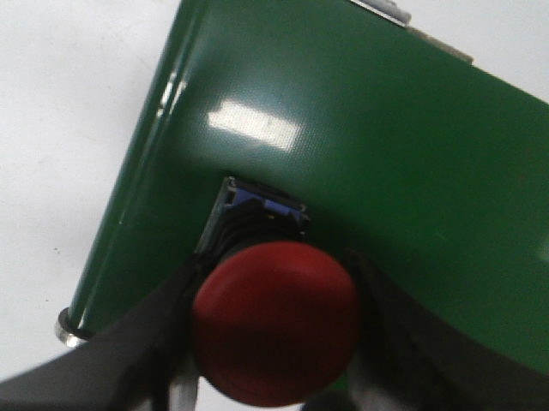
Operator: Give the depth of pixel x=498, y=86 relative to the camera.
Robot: 17.2 cm
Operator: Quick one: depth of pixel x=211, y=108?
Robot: 15.2 cm
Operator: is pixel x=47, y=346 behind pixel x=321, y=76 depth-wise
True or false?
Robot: true
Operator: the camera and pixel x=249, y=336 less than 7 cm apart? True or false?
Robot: false
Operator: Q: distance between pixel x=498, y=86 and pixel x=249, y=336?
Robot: 14.4 cm
